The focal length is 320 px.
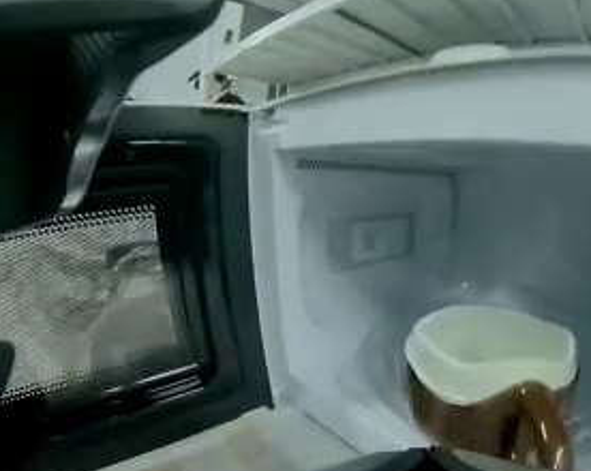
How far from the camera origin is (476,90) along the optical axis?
106 millimetres

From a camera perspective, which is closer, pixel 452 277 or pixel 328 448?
pixel 328 448

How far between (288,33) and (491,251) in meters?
1.18

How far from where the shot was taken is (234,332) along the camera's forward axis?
0.26 metres

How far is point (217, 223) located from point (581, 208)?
0.37 meters

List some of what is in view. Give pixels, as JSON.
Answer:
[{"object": "microwave door", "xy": [80, 309]}, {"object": "brown cup", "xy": [495, 386]}]

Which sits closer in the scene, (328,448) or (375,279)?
(328,448)

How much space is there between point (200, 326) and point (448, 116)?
0.22m

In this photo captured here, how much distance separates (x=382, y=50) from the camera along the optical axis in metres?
1.28

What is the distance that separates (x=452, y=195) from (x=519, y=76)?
33.5cm

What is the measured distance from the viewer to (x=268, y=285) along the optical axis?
0.26m

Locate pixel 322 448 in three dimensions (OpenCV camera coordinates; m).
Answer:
(0.009, 0.159, 0.219)

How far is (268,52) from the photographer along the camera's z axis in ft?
4.71

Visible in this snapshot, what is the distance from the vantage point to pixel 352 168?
299 millimetres

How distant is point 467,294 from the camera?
1.317 feet

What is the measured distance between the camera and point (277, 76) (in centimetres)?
180.8

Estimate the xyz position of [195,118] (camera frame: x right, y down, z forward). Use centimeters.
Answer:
(-6.6, -7.3, 22.0)

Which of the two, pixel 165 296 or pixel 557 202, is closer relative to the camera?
pixel 165 296
